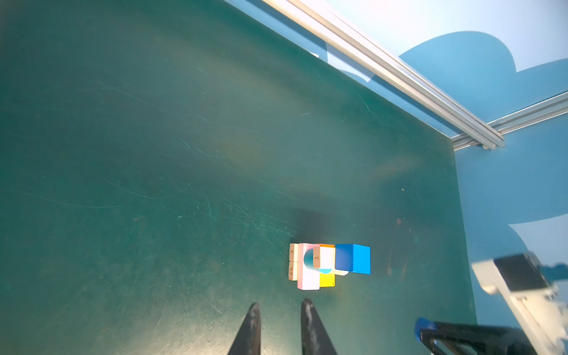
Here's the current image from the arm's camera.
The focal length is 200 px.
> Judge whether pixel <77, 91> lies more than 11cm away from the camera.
yes
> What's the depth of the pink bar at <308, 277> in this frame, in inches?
11.0in
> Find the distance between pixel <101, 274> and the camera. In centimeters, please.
20.6cm
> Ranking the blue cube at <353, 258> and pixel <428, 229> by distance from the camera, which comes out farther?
pixel <428, 229>
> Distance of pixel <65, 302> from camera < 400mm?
yes
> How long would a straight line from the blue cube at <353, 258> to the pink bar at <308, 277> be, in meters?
0.078m
